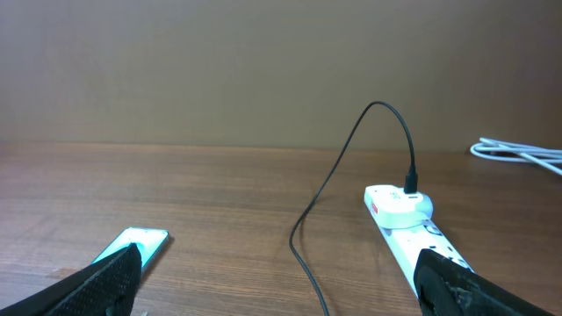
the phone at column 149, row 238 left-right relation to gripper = left
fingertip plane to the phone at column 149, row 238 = 21.8 cm
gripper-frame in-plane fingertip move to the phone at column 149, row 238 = left by 16.8 cm; down by 17.8 cm
